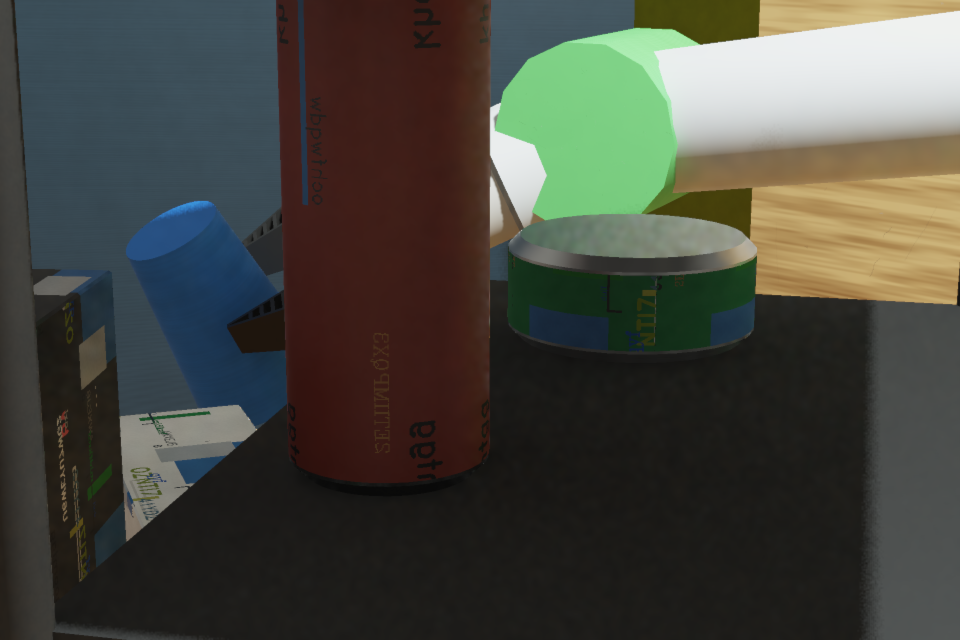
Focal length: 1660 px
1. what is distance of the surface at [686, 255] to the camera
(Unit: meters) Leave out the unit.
0.537
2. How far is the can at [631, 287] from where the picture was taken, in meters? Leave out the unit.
0.532
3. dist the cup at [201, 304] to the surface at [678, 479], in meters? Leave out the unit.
0.501
